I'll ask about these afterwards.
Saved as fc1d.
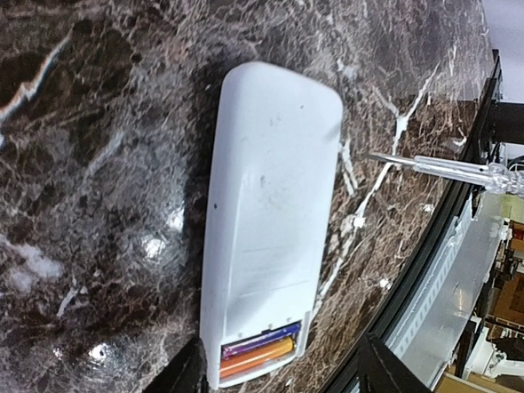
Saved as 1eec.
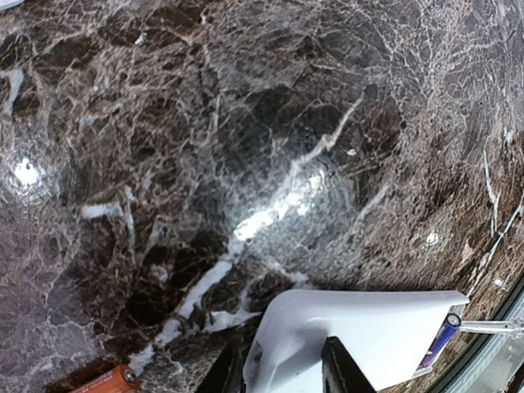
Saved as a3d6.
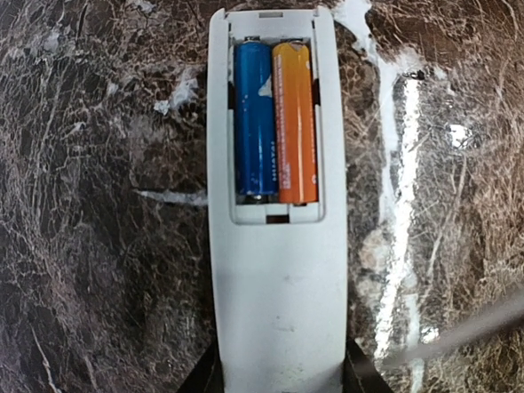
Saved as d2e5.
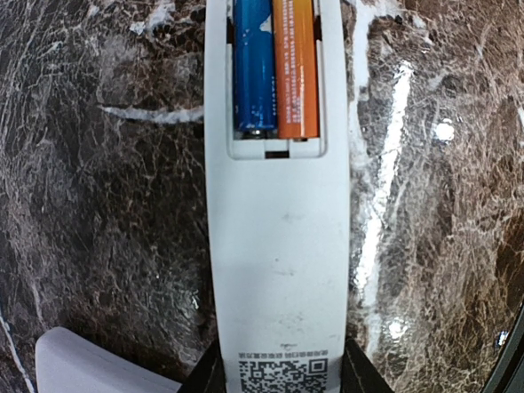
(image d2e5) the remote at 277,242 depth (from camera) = 3 inches.
